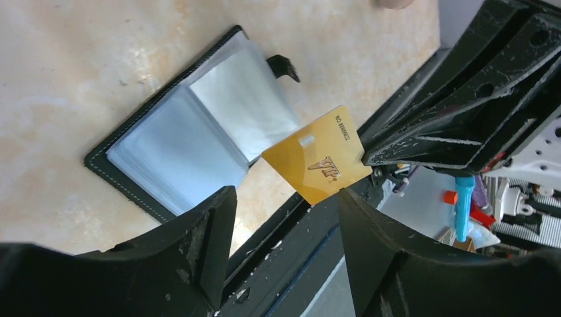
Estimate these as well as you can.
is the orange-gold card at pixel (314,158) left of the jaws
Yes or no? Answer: no
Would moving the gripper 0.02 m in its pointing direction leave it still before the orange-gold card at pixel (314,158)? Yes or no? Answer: yes
